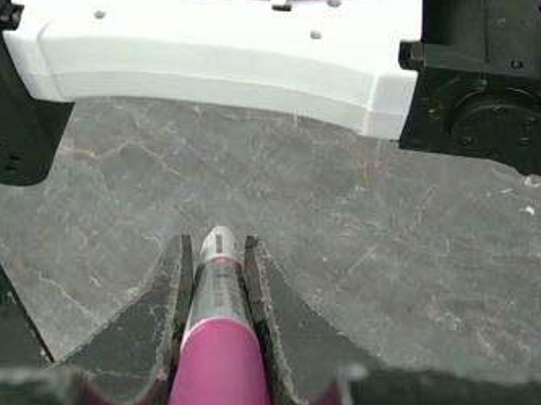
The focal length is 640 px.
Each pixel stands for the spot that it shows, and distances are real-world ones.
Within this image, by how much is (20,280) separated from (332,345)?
1.801ft

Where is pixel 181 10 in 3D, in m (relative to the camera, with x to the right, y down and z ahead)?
(-0.038, -0.082, 0.265)

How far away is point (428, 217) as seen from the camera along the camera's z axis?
1.647ft

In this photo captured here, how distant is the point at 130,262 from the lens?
555 mm

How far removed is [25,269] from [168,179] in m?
0.158

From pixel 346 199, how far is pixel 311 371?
457mm

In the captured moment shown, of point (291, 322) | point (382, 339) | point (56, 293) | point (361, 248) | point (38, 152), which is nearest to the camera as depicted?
point (291, 322)

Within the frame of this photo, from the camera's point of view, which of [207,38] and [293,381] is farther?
[207,38]

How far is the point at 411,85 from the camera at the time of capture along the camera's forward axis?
0.256m

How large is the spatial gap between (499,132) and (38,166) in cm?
22.7

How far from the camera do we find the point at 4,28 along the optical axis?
0.266 metres

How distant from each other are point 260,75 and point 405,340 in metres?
0.259

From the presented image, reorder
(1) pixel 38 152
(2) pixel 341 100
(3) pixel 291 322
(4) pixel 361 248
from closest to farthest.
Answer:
(3) pixel 291 322 < (2) pixel 341 100 < (1) pixel 38 152 < (4) pixel 361 248

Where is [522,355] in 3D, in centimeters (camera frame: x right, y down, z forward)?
(16.5, 10.0, 43.2)

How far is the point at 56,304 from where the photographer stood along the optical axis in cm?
55.4

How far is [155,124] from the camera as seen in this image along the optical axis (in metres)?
0.635

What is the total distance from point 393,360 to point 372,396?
434mm

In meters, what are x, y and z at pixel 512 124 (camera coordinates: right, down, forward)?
(0.097, -0.031, 0.259)

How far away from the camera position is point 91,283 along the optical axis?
1.818ft

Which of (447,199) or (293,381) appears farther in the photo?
(447,199)

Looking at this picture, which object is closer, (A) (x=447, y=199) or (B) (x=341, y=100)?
(B) (x=341, y=100)

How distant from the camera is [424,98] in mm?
261

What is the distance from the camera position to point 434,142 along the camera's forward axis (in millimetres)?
283
